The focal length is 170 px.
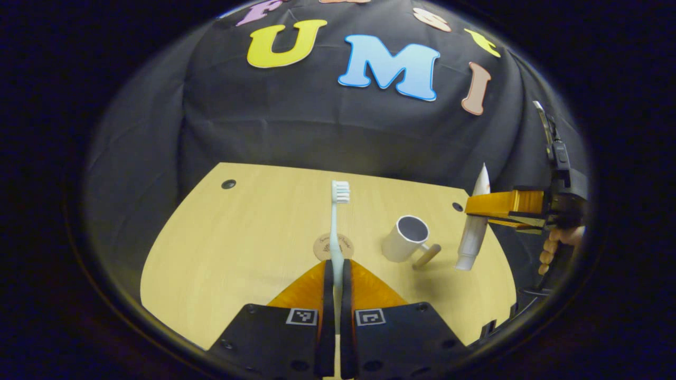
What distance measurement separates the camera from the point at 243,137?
664mm

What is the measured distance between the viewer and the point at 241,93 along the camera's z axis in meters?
0.522

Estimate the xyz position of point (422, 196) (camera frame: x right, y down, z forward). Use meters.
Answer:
(0.343, 0.016, 0.629)

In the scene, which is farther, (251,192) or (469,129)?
(469,129)

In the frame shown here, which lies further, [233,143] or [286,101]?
[233,143]

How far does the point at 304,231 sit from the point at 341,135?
48.6 centimetres

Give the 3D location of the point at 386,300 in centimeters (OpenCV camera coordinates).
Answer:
(2.8, 7.3, 7.7)

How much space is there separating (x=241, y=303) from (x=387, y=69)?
941 mm

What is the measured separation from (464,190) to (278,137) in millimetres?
1063

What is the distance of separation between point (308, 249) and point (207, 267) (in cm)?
25.4

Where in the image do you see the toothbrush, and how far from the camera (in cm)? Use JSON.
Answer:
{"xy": [337, 255], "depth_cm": 13.7}

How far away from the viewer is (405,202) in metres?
0.574

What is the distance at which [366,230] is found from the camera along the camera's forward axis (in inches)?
17.33

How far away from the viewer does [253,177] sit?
0.566 meters

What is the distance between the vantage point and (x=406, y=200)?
0.588 m

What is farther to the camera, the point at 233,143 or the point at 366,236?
the point at 233,143

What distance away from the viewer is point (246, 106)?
569 mm

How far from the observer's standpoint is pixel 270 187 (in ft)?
1.750
